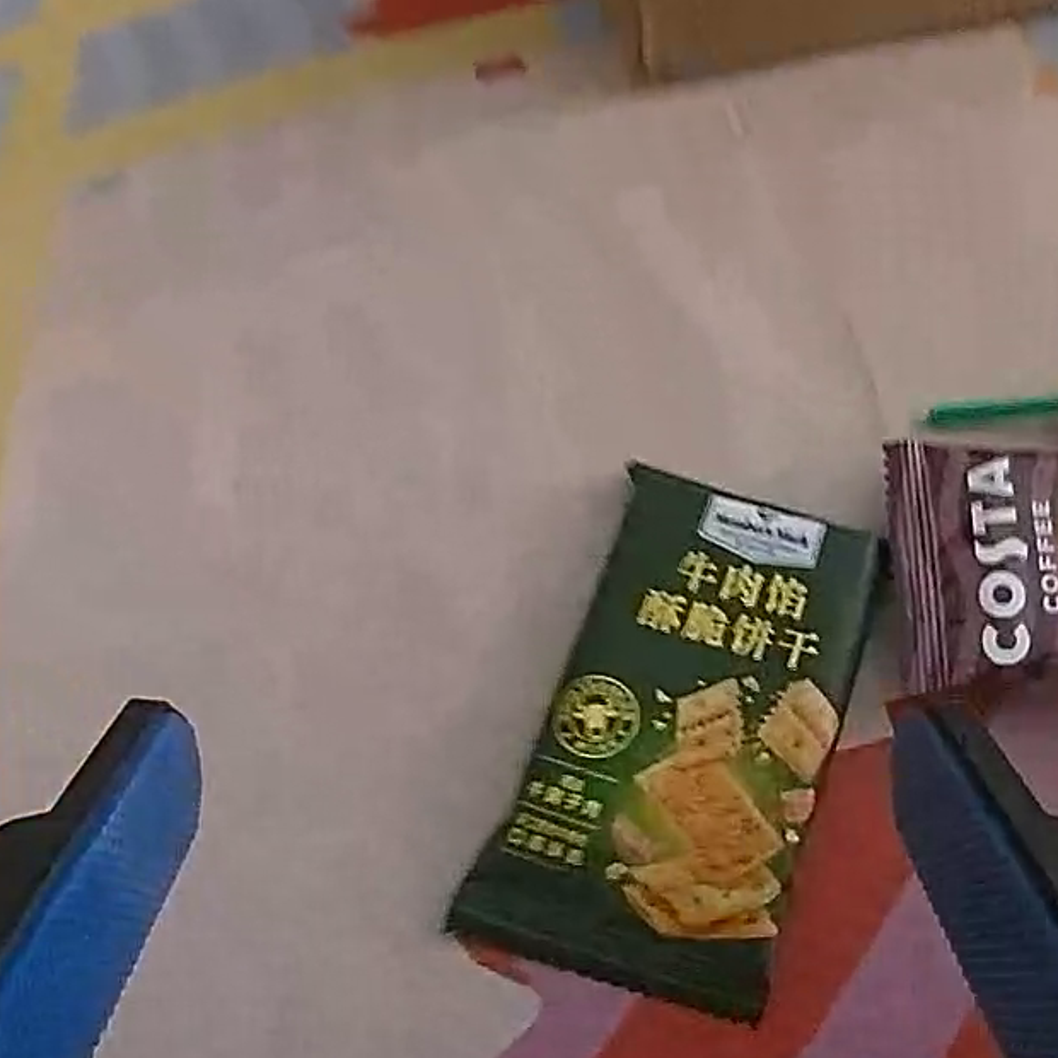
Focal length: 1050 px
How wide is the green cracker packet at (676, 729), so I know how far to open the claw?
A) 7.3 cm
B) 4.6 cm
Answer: B
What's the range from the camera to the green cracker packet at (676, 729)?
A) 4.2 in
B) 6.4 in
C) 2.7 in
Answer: B
